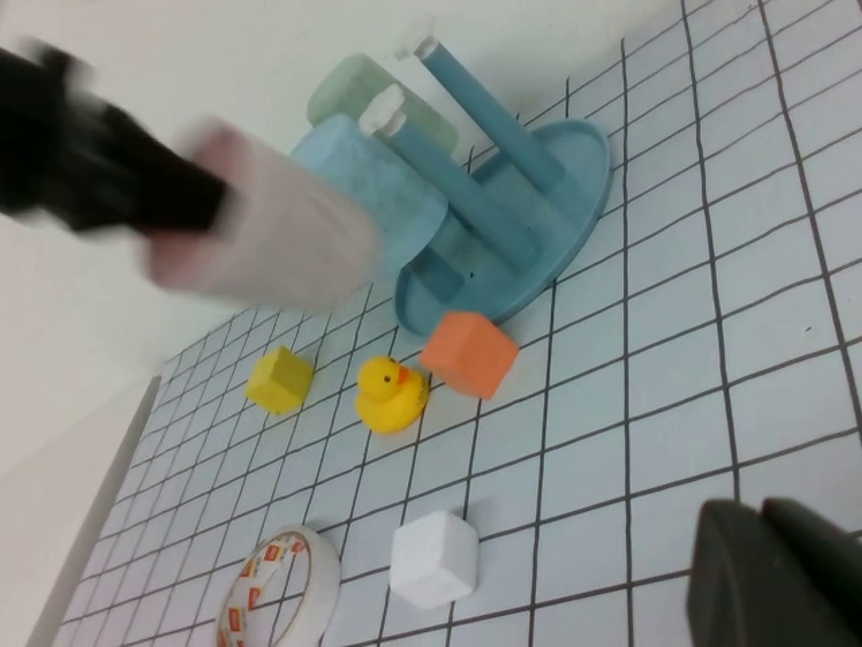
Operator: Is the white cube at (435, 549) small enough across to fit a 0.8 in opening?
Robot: no
